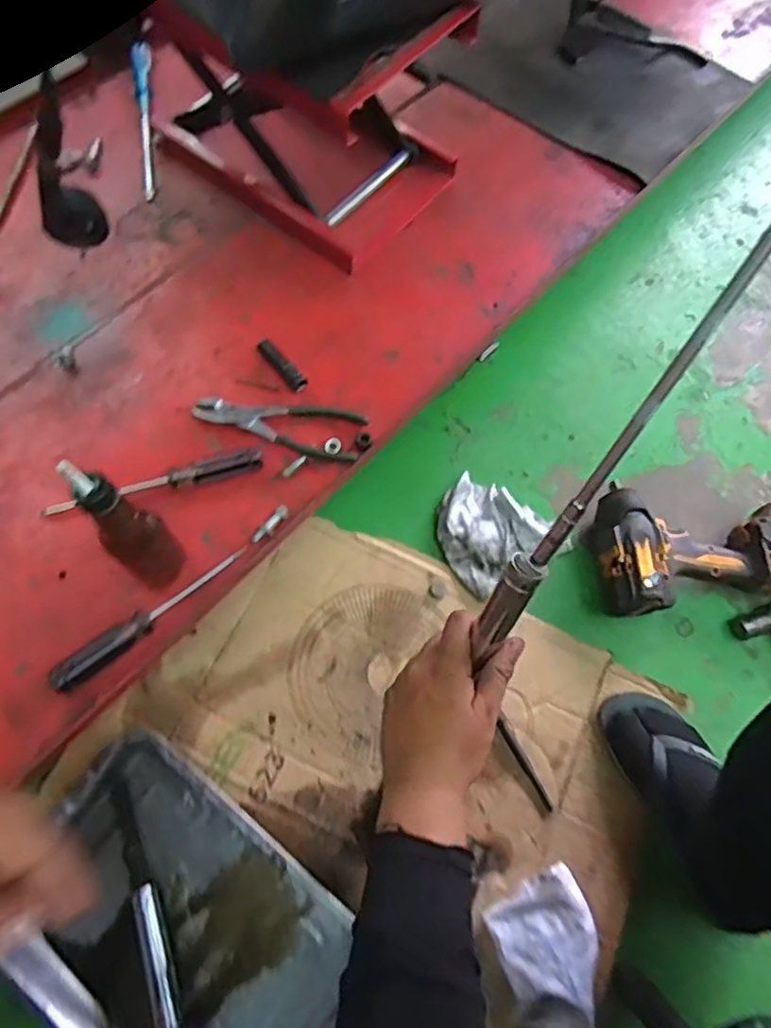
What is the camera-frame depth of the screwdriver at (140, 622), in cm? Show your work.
Opposite edges: (51, 687), (245, 549)
Real size across the view ≈ 24.0 cm
Size in the image = √((245 - 51)² + (687 - 549)²) = 238 px
Focal length ≈ 620 px
Distance from the camera = focal length · real size / size in the image = 620 · 24.0 / 238 = 62.5 cm
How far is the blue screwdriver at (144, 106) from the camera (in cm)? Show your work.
Opposite edges: (142, 40), (146, 201)
Real size across the view ≈ 22.8 cm
Size in the image = √((146 - 142)² + (201 - 40)²) = 161 px
Distance from the camera = focal length · real size / size in the image = 620 · 22.8 / 161 = 87.8 cm
